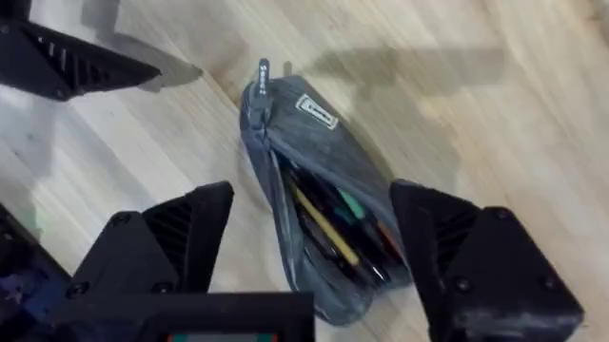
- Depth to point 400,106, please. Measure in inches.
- 12.8in
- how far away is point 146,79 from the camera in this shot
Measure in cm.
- 26.2cm
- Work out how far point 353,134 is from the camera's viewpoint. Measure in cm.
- 33.6cm
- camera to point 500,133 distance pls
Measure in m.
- 0.322m
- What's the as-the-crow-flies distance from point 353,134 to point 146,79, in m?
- 0.185m
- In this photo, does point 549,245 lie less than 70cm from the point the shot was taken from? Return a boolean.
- true
